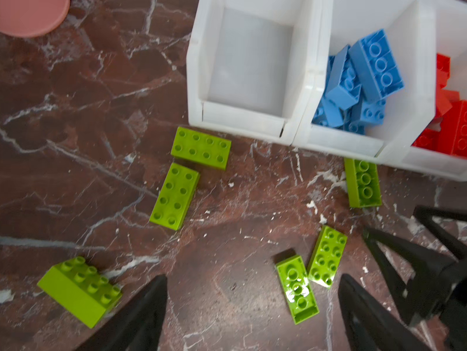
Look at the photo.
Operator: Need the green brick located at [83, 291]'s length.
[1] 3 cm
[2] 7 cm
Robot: 2
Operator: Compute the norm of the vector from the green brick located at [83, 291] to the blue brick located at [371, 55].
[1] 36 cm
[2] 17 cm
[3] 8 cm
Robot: 1
